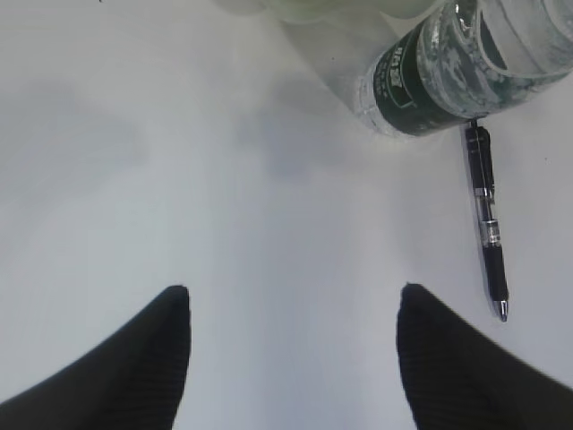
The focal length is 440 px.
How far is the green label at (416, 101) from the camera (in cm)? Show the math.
Real size ≈ 5.1 cm
Edge pixels: (392, 47), (430, 132)
Apparent size = √((430 − 392)² + (132 − 47)²) = 93 px
Depth = focal length × real size ÷ apparent size = 440 × 5.1 ÷ 93 = 24.1 cm
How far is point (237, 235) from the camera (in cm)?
27.9
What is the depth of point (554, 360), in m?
0.327
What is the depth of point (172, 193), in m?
0.272
